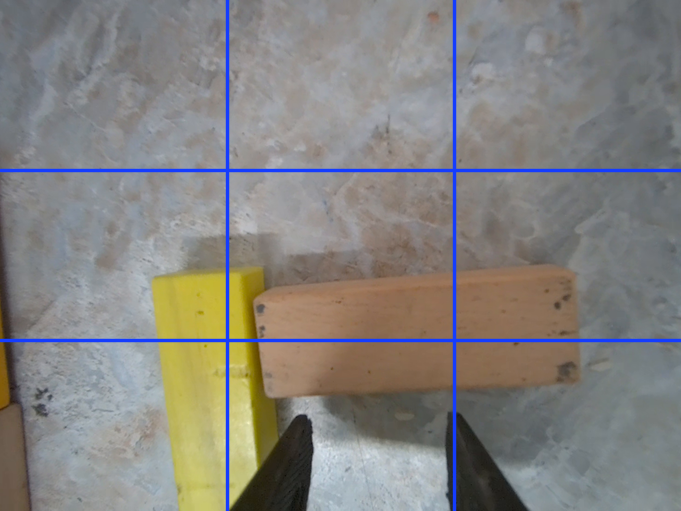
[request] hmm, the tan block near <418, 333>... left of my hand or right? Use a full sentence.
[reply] From the hand's current position, the tan block near <418, 333> is to the right.
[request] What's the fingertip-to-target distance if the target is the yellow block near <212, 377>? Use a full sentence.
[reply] Right now, the yellow block near <212, 377> is 2.1 inches from the gripper tips.
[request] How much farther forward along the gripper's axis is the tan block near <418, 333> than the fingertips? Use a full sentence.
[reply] Ignoring sideways offset, the tan block near <418, 333> is ahead of the fingertips along the gripper's pointing direction by 0.3 inches.
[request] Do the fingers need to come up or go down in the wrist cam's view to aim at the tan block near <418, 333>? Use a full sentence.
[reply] Going by the hand-eye camera, the hand must shift toward the tan block near <418, 333> up.
